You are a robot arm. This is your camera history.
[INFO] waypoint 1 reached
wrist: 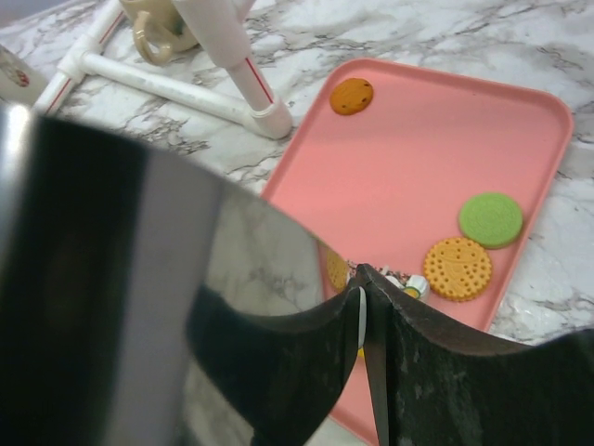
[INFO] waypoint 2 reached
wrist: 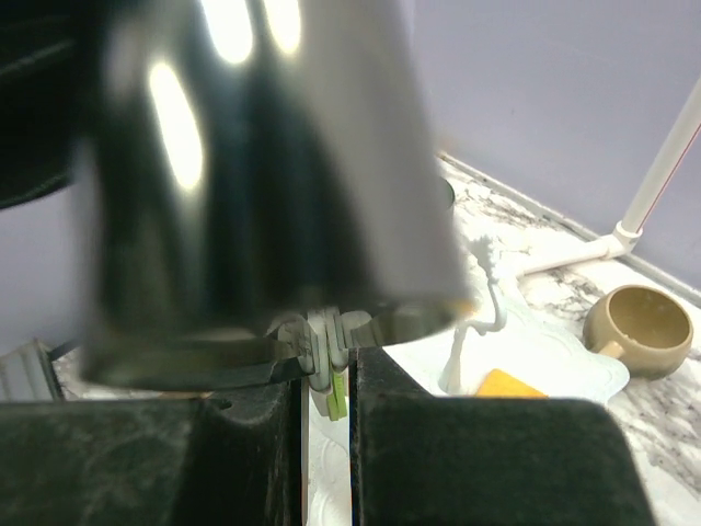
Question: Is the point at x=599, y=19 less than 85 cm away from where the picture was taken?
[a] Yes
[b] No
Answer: [a]

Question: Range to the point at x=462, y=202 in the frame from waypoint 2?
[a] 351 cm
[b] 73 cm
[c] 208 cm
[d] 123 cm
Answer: [b]

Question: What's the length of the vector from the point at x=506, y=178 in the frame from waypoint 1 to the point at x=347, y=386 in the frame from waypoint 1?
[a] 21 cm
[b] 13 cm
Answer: [a]

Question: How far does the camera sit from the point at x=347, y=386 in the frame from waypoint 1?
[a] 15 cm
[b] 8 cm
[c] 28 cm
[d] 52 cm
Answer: [c]

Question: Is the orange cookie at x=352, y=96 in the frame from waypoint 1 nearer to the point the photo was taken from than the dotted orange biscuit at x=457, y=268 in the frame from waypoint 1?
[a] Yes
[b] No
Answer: [b]

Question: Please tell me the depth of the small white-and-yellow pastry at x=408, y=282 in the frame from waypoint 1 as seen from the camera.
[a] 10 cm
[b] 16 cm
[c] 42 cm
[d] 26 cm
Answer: [d]

